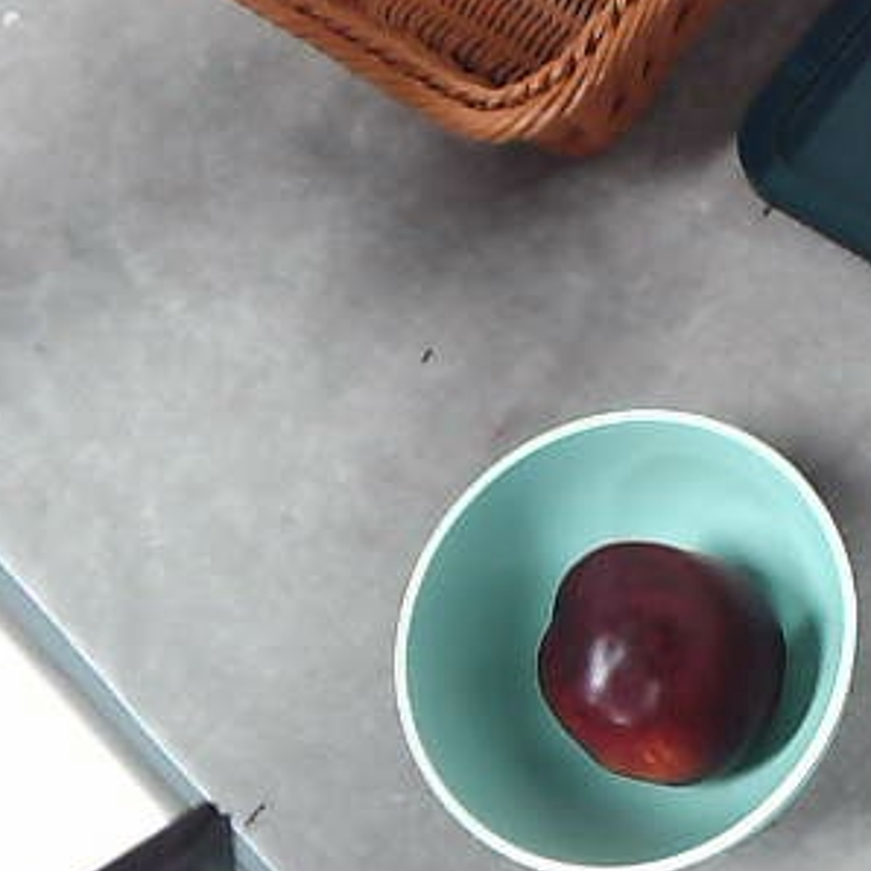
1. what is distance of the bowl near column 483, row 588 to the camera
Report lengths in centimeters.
35.8
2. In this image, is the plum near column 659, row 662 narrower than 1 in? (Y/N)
N
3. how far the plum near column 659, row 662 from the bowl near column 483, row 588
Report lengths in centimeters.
6.5
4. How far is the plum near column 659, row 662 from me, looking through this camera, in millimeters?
315
